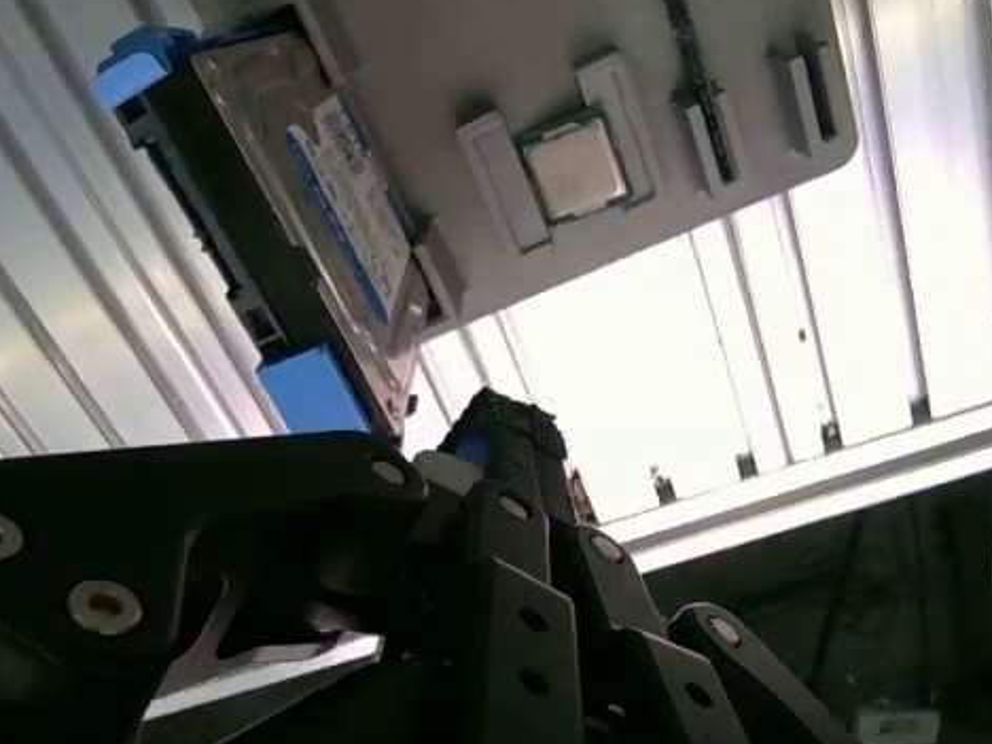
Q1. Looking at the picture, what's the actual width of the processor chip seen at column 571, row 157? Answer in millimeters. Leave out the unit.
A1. 32

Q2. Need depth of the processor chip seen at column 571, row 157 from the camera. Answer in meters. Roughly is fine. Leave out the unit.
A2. 0.31

